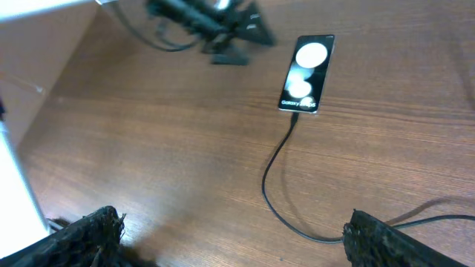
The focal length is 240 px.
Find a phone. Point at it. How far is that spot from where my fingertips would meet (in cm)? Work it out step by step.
Where the fingertips would meet: pixel (234, 221), depth ≈ 9.5 cm
Phone: pixel (302, 90), depth ≈ 43.5 cm
Forward = object depth - fingertip depth = 43.5 - 9.5 = 34.0 cm
Right of the fingertips ≈ 12.1 cm
Down from the fingertips ≈ -11.2 cm
Total distance = √(forward² + right² + down²) = √(34.0² + 12.1² + (-11.2)²) = 37.8 cm
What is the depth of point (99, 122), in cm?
64.6
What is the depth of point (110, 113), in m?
0.640
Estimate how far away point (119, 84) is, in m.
0.678
